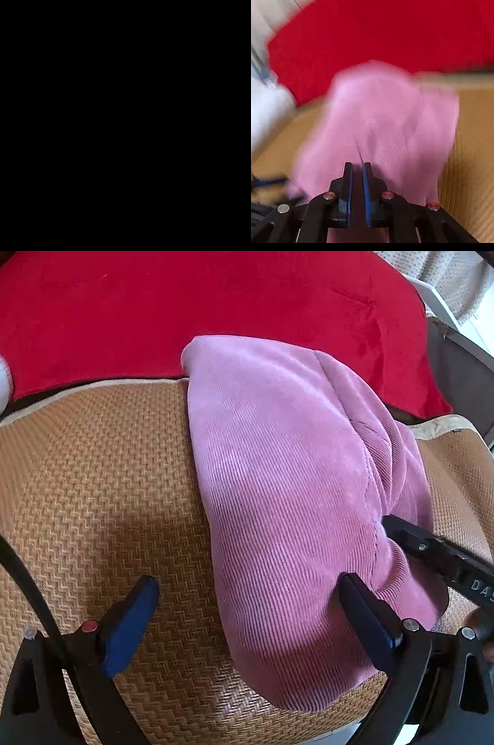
Need to know if point (257, 173) is further from the camera than point (357, 118).
[a] No
[b] Yes
b
Estimate the distance from the camera to point (455, 148).
[a] 21.0cm
[b] 31.9cm
a
Judging by depth only, is point (437, 211) nearer to the viewer than point (265, 19)?
[a] No
[b] Yes
b
Find the depth of point (297, 143).
[a] 74.6cm
[b] 40.0cm
[c] 21.5cm
[d] 139.1cm
b
